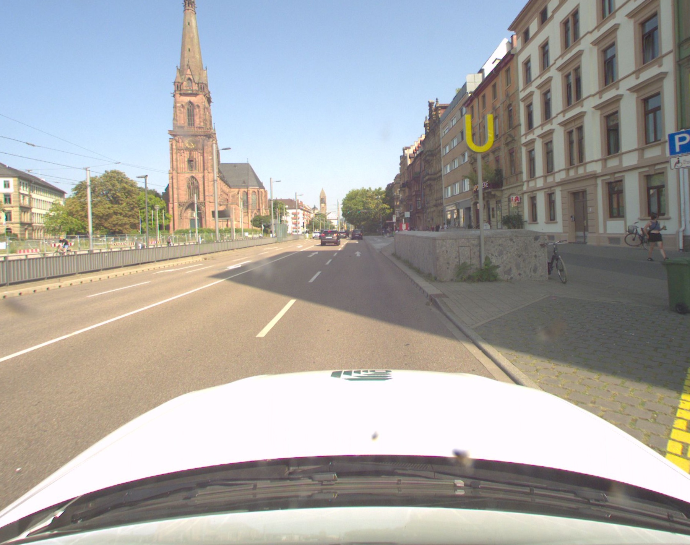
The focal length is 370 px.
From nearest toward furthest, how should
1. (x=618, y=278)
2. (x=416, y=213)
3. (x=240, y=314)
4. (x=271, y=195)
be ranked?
1. (x=240, y=314)
2. (x=618, y=278)
3. (x=271, y=195)
4. (x=416, y=213)

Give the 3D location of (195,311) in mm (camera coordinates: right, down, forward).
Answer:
(-2924, 725, 7521)

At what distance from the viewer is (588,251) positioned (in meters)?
17.1

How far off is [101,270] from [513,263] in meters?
16.6

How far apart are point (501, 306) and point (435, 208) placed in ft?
180

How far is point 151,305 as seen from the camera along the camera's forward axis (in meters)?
8.36

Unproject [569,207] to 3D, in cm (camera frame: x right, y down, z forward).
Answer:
(1392, -399, 2220)

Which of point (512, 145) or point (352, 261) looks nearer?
point (352, 261)

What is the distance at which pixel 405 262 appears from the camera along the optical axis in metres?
15.8

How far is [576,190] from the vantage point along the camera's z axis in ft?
70.6

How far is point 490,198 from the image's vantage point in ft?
116

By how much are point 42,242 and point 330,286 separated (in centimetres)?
3206

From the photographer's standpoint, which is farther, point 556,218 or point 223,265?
point 556,218

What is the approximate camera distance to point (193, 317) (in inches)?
279

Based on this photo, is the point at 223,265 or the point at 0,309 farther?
the point at 223,265

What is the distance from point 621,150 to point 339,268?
15.3 m

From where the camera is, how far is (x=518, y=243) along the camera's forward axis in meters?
9.99

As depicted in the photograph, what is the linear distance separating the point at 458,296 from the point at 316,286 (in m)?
4.18

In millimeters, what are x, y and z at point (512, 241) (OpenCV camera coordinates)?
(4589, -863, 9979)

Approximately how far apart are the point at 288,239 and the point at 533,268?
2029 inches

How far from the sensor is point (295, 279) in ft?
40.5

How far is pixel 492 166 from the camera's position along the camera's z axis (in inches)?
1347

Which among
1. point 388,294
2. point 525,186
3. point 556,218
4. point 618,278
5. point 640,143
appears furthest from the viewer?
point 525,186
